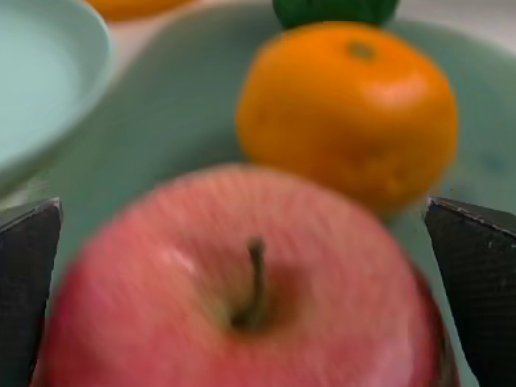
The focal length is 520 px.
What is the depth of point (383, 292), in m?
0.080
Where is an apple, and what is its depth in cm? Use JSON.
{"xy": [244, 367], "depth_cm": 7.1}
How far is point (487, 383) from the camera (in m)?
0.078
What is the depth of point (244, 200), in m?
0.097
